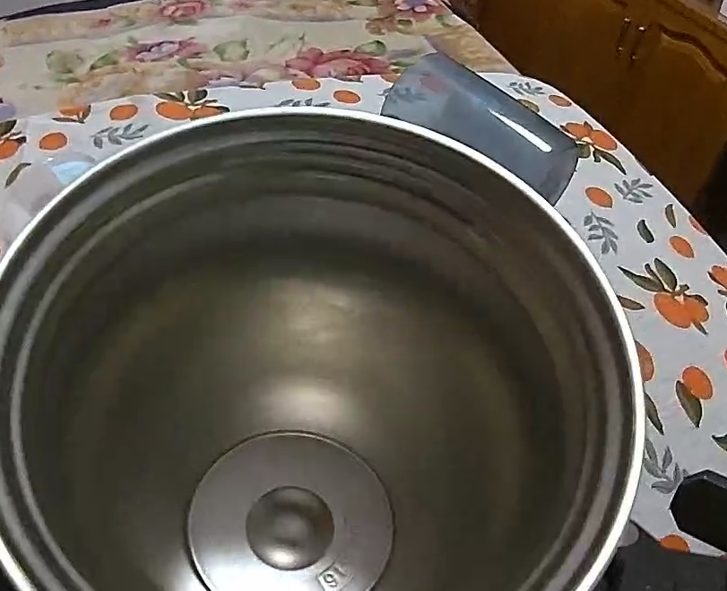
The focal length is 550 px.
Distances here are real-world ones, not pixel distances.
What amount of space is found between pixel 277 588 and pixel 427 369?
56 millimetres

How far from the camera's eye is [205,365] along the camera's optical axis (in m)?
0.113

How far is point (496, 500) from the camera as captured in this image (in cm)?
10.1

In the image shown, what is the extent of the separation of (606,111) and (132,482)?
5.482ft

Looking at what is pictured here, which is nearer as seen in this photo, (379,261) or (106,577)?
(106,577)

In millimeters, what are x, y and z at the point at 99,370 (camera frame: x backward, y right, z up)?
(-95, -49, -15)

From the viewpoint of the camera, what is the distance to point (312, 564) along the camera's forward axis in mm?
104

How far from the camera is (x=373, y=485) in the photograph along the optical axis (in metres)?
0.115

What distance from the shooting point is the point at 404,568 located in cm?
10.4

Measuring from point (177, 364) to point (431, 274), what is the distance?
55 mm

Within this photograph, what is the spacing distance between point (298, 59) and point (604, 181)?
2.622 feet

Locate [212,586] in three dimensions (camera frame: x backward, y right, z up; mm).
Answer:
(-97, -29, -59)

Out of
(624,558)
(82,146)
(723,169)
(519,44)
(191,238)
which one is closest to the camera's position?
(624,558)

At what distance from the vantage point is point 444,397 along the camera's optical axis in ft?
0.379

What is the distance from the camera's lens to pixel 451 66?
291 mm

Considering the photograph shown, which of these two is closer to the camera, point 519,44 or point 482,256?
point 482,256

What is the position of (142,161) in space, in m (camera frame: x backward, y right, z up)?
(-0.084, -0.036, 0.022)

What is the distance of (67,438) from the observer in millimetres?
86

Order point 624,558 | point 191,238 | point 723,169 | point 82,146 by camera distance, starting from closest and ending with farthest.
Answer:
point 624,558 < point 191,238 < point 82,146 < point 723,169

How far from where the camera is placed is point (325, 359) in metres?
0.119

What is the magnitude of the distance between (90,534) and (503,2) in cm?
201.4

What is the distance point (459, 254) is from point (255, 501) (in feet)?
0.215
